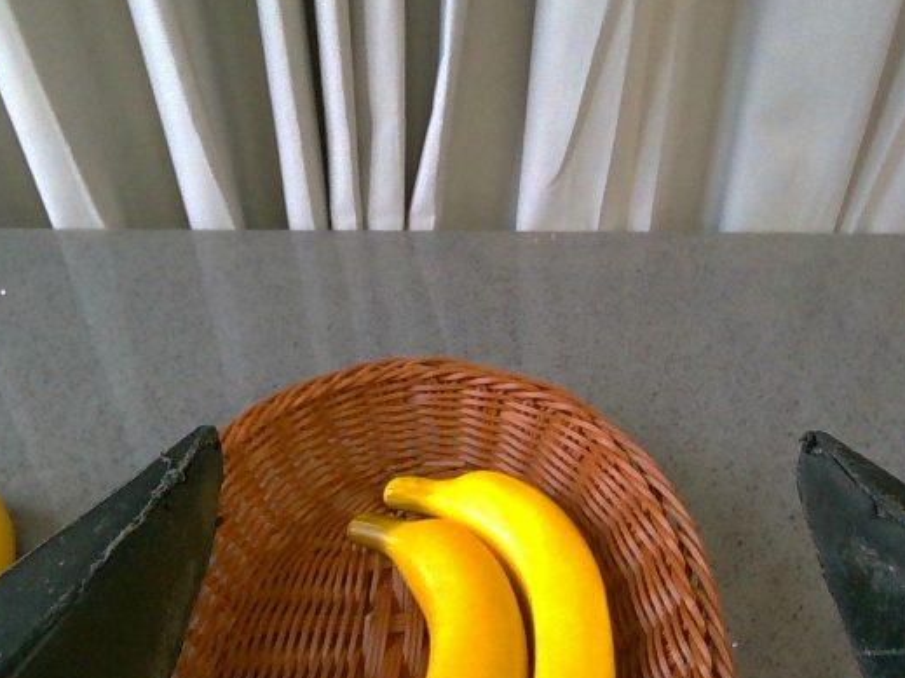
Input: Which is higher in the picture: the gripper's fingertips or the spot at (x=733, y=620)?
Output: The gripper's fingertips.
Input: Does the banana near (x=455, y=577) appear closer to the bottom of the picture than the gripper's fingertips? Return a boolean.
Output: True.
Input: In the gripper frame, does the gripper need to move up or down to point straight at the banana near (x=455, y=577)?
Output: Down.
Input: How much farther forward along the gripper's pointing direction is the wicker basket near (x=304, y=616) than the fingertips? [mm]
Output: 121mm.
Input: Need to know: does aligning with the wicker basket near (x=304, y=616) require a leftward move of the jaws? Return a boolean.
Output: True
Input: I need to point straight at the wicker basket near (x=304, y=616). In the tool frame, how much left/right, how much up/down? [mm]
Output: 76mm left, then 213mm down.
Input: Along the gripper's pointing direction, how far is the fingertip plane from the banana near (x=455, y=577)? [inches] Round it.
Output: 4in.
